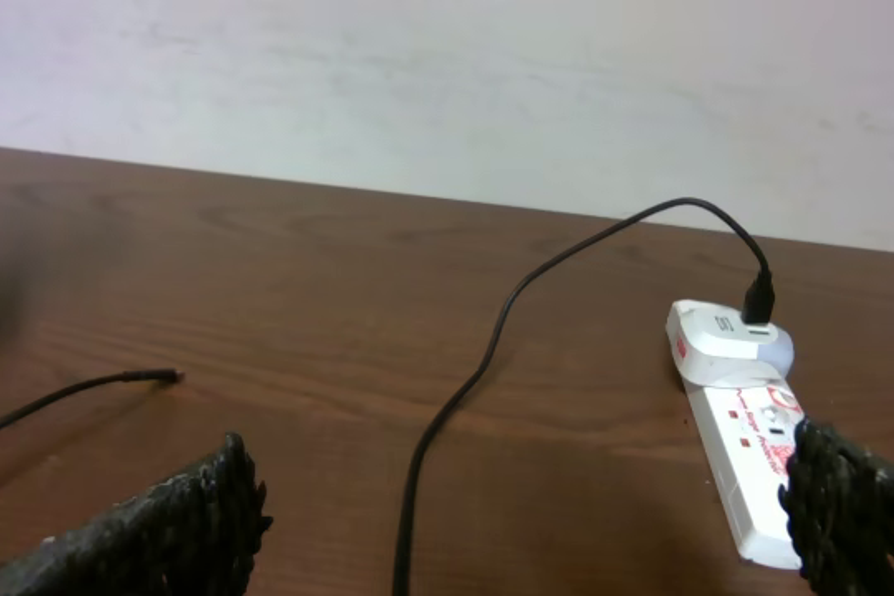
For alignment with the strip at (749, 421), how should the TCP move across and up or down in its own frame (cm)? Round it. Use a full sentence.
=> The alignment correction needed for the strip at (749, 421) in the gripper's own frame is 14 centimetres to the right and 13 centimetres down.
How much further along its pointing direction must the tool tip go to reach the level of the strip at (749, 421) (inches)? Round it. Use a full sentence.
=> The gripper's remaining advance to be level with the strip at (749, 421) is 8 inches.
